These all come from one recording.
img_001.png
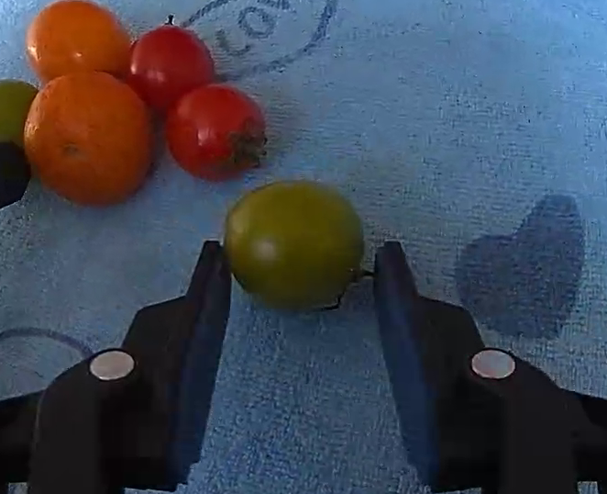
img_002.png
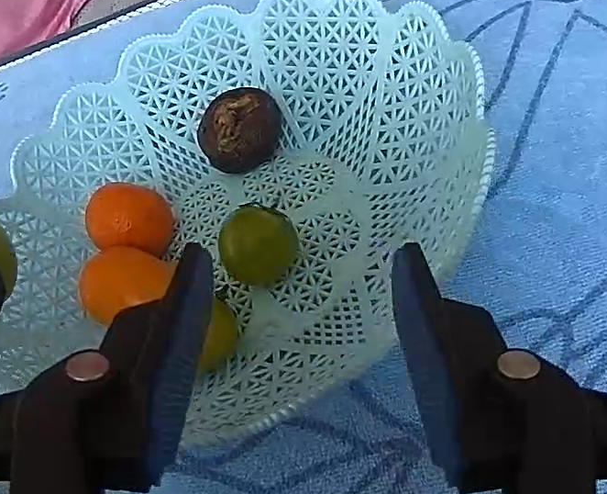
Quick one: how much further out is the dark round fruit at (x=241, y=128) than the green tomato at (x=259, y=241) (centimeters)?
Approximately 4 cm.
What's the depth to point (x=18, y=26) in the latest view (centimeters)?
Approximately 127 cm.
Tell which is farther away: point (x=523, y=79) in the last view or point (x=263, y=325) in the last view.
Point (x=523, y=79) in the last view.
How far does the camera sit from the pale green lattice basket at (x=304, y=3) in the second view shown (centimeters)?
Approximately 25 cm.
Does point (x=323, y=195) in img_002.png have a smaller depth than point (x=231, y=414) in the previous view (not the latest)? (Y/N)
N.
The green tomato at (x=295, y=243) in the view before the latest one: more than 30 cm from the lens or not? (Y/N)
N.
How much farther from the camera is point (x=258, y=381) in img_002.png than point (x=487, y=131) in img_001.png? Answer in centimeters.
4 cm.
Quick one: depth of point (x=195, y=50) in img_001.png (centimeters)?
Approximately 16 cm.
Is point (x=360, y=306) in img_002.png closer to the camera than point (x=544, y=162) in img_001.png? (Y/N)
N.
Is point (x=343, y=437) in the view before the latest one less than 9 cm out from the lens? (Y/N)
N.
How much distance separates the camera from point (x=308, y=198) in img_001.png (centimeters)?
Approximately 12 cm.
